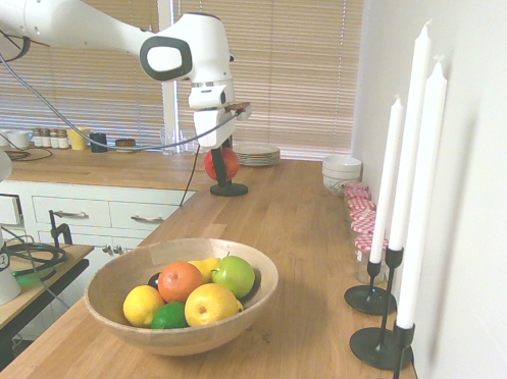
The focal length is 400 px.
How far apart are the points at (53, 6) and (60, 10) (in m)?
0.013
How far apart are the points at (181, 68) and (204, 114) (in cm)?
10.4
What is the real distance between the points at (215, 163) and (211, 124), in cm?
10.7
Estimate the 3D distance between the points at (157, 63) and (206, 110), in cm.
13.5
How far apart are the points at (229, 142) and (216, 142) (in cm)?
12.8
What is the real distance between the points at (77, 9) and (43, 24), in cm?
7.0
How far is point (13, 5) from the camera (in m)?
0.749
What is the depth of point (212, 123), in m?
0.771
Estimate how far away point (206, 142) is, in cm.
78.2
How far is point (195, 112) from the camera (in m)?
0.775
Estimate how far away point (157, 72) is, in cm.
78.5
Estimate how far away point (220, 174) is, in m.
0.869
